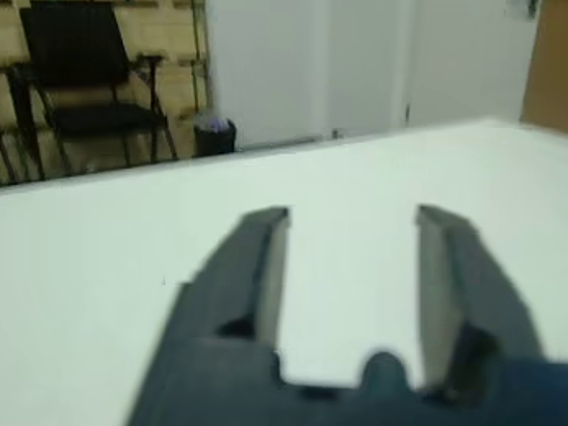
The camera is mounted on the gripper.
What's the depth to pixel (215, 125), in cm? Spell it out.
two hundred eighty-seven centimetres
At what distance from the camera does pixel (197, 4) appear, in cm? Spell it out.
two hundred ninety-six centimetres
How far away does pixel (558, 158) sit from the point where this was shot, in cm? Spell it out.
seventy-three centimetres
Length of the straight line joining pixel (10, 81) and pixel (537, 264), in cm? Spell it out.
two hundred forty-three centimetres
